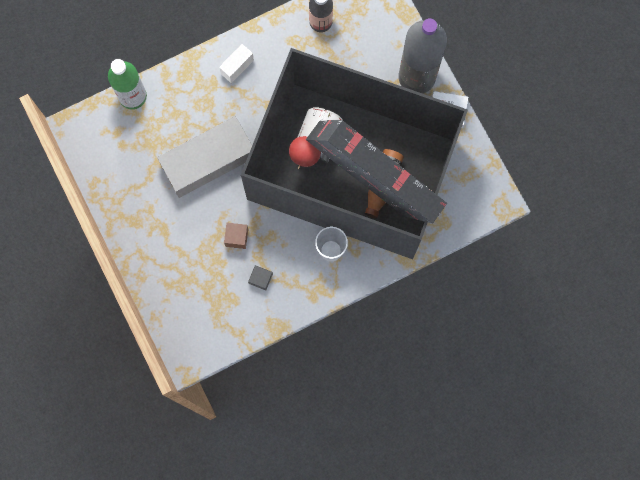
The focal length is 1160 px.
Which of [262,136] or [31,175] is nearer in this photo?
[262,136]

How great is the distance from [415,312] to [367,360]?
20.8 centimetres

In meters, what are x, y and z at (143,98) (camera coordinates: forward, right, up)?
(2.650, -0.405, 0.325)

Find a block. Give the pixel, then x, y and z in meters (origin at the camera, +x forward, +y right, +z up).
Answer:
[236, 63], at (2.644, -0.191, 0.404)

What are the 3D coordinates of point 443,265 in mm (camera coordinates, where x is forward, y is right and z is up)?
(3553, 380, -78)

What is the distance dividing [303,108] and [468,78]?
1146mm

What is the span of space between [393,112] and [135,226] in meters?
0.639

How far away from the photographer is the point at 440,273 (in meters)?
3.548

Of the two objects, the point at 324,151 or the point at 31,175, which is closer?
the point at 324,151

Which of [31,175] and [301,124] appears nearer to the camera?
[301,124]

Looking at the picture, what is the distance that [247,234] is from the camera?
2.606 m

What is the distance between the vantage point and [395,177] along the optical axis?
7.701 feet

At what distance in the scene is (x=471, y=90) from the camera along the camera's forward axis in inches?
144.34

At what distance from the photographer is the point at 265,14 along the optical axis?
2.719m

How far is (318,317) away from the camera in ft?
8.449

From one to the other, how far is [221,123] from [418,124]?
448mm

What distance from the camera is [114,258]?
260.1 centimetres

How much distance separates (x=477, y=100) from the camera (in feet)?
12.007
